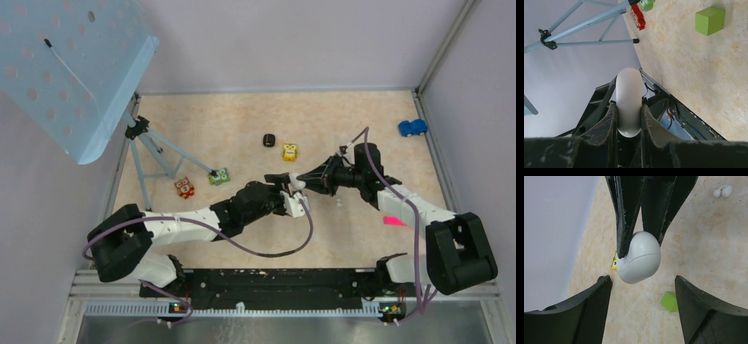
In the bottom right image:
**Check: the case located at x=639, y=260 nearer than 30 cm to camera? (yes/no)**
yes

**Quick one: depth of the spot at x=743, y=218?**
The spot at x=743, y=218 sits about 21.7 cm away.

**Give me the depth of the green cube located at x=670, y=301.**
That's 24.6 cm.

**What's the range from the camera to the spot at x=644, y=251?**
11.4 cm, roughly.

**How far is the case located at x=639, y=260 located from the spot at x=648, y=213?**
Around 4.0 cm.

**Is the spot at x=614, y=331 farther from the camera than the spot at x=717, y=276? (yes/no)**
yes

**Estimate the camera's range to the spot at x=703, y=302.**
I'd estimate 8.5 cm.

**Pick the nearer of the spot at x=648, y=213 and the spot at x=573, y=271.**
Should be the spot at x=648, y=213.

